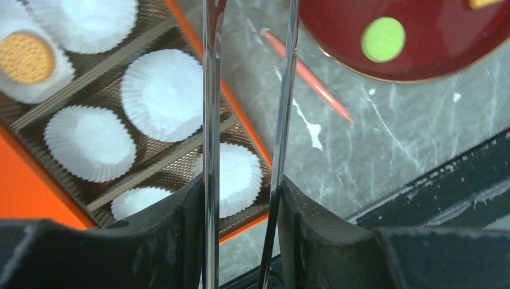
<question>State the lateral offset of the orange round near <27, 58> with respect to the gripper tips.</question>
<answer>22.1 centimeters to the left, roughly.</answer>
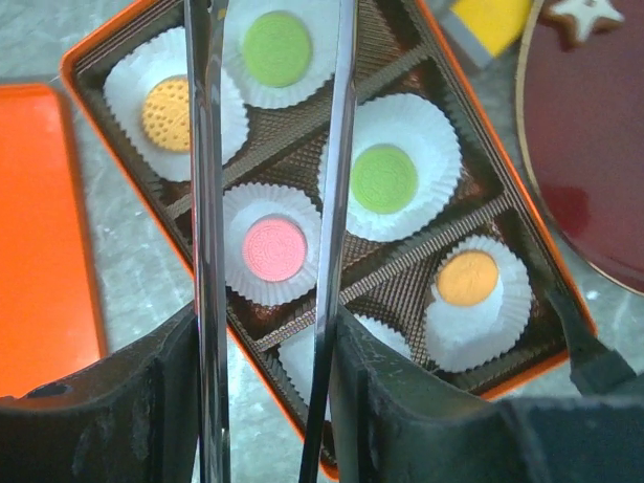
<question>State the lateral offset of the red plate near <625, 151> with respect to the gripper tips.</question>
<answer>24.2 centimeters to the right, roughly.</answer>
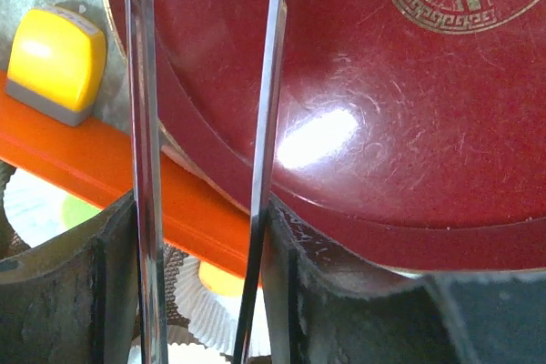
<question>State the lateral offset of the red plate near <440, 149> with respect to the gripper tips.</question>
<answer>11.5 centimeters to the right, roughly.</answer>
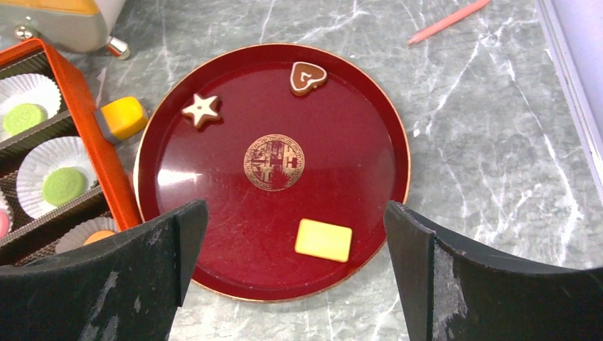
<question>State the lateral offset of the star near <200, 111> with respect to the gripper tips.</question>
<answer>12.4 centimeters to the left, roughly.</answer>
